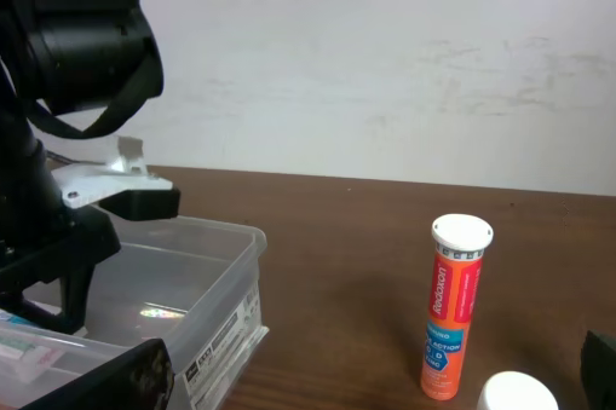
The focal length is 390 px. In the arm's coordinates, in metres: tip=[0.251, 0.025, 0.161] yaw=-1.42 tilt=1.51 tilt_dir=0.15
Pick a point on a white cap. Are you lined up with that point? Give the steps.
White cap: pixel (518, 406)
Where the gripper would land if lowered straight down: below the image
Error right in the image ≈ 0.061 m
Error up in the image ≈ 0.031 m
Image right, in the arm's axes = (cos(yaw), sin(yaw)) = (cos(-1.42), sin(-1.42)) = (0.150, -0.989)
Image up, in the arm's axes = (-sin(yaw), cos(yaw)) = (0.989, 0.150)
Move = error right * image right + error up * image up = 0.061 * (0.150, -0.989) + 0.031 * (0.989, 0.150) = (0.040, -0.056) m
Goal = tip + move = (0.251, 0.025) + (0.040, -0.056) = (0.291, -0.031) m
Distance to move = sqrt(0.040^2 + (-0.056)^2) = 0.069 m
Lined up (within 0.02 m)? 0.069 >= 0.02, so no
